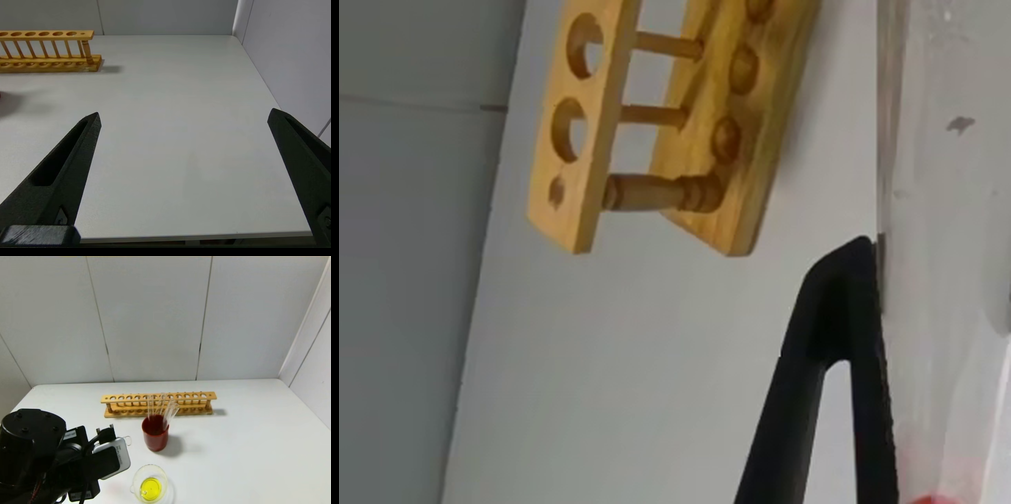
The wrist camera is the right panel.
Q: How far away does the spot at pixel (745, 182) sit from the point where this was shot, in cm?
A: 41.0 cm
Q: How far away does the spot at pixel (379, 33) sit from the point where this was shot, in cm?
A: 54.6 cm
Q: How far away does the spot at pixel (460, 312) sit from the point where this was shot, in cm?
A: 64.0 cm
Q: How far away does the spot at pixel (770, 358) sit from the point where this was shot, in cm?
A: 42.1 cm
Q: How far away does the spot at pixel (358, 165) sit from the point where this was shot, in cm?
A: 56.9 cm
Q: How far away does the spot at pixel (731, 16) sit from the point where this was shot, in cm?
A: 41.2 cm
